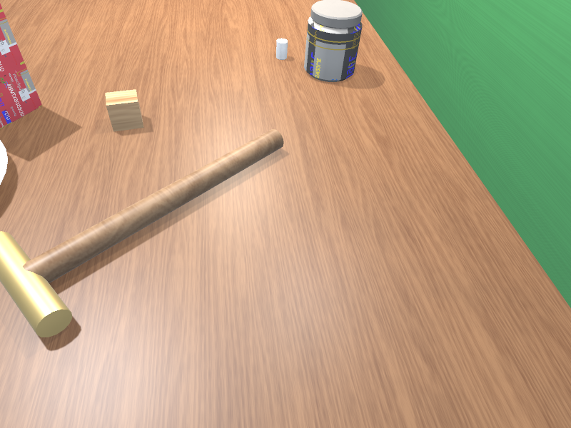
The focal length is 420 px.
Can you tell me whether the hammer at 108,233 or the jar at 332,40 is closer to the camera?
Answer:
hammer
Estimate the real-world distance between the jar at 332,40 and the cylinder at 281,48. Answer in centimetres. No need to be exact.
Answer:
11
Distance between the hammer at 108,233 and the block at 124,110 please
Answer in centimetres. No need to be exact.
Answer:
20
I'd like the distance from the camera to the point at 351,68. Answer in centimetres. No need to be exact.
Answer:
63
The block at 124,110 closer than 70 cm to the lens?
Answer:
Yes.
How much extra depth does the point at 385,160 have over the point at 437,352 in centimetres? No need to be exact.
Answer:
17
